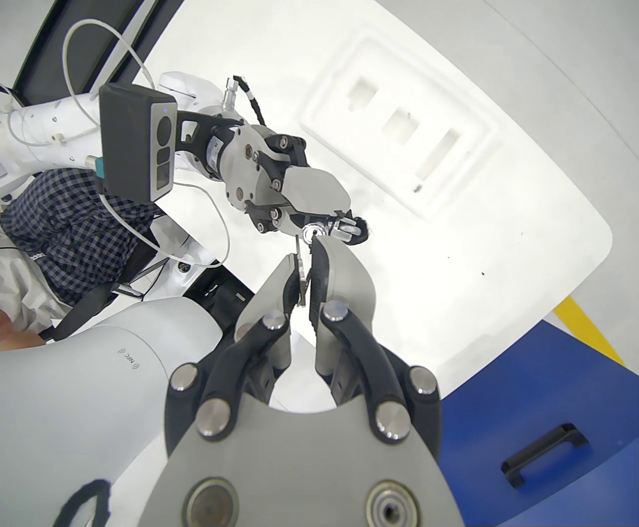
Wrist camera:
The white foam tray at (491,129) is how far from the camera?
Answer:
398 millimeters
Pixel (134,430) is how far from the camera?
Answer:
319 millimeters
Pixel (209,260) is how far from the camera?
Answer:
827 millimeters
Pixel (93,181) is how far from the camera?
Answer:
546 millimeters
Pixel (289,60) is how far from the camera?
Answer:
447 millimeters
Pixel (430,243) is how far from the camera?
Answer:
474 millimeters
